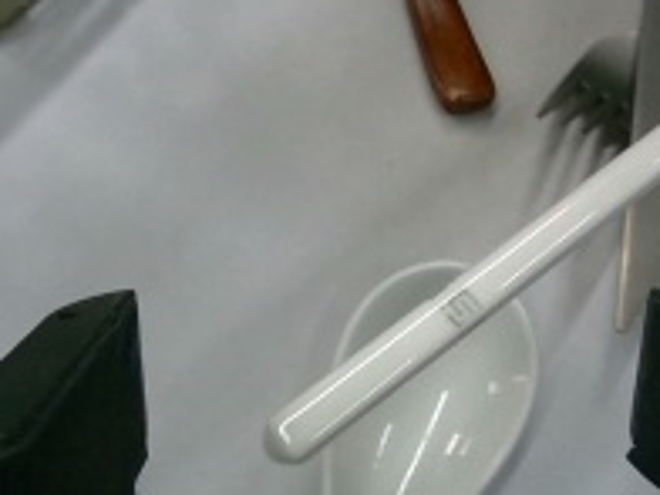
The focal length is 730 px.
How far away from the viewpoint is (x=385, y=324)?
15.9 centimetres

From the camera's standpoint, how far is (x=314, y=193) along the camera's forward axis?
19.2 cm

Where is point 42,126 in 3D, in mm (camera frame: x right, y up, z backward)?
(-79, 33, -202)

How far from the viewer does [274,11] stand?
217 millimetres

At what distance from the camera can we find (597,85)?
0.658 ft

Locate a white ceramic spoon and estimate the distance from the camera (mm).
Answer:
(429,436), 155 mm

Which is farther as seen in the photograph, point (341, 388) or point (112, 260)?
point (112, 260)

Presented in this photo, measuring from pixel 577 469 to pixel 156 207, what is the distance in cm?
12.1

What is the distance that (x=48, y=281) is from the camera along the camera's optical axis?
183 mm

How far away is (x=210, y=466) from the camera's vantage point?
16.3 cm

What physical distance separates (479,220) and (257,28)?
8.6 centimetres

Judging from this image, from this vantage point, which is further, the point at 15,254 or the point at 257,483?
the point at 15,254

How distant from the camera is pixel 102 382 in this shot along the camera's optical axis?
84 millimetres

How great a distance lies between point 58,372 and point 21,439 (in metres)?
0.011

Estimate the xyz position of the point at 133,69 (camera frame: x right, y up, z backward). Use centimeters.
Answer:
(-5.6, 5.0, -20.9)

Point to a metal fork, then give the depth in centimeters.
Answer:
[594, 95], 19.9 centimeters

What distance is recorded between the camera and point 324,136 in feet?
0.653

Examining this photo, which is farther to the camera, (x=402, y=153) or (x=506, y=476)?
(x=402, y=153)

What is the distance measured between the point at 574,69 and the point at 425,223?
63 millimetres
